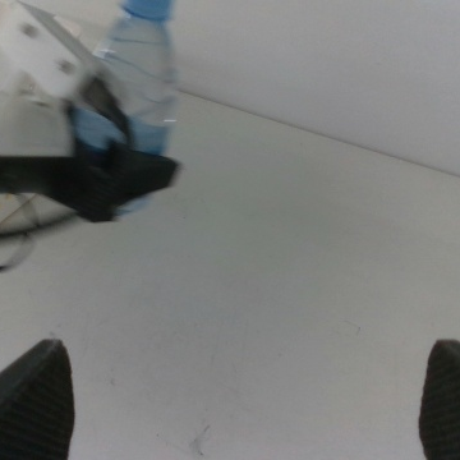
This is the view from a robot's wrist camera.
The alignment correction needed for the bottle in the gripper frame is 6 cm to the left and 5 cm up.
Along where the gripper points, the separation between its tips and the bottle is 26 cm.
